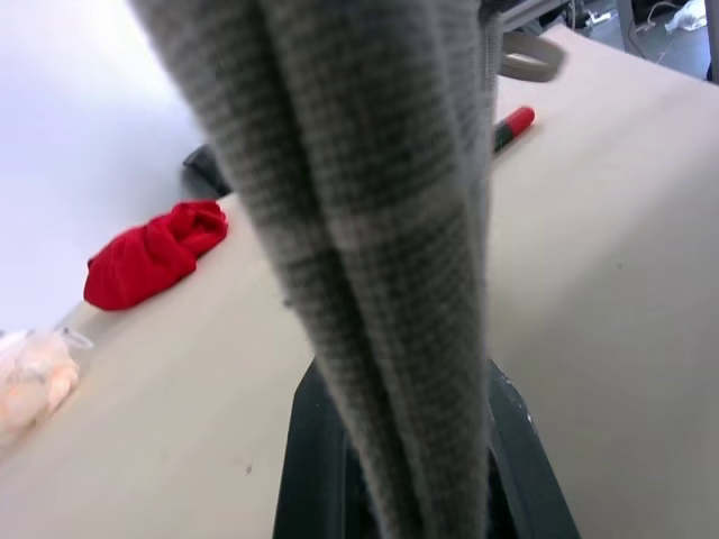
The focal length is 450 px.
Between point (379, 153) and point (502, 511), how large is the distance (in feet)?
0.160

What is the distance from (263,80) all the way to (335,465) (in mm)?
50

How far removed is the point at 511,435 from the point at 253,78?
5.9 centimetres

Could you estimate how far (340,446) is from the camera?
0.062m

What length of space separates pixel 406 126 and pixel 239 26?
20mm

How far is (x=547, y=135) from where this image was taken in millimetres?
308

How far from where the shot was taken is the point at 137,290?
19.20 inches

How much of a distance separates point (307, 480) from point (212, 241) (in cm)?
51.4

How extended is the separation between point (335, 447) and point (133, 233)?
0.517 m

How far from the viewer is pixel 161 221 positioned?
0.508 m

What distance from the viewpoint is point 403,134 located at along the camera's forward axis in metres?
0.049

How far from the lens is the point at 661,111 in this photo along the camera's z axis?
257 mm

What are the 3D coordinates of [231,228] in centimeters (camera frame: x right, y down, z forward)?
(-16.4, -5.5, 57.9)

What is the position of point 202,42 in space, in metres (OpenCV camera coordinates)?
(-0.017, -0.025, 0.047)

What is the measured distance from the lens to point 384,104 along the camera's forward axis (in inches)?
1.87

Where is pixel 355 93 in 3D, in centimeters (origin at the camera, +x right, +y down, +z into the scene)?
(0.0, -1.9, 4.7)

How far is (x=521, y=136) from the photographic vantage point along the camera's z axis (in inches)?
12.94

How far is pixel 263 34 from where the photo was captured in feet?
0.152
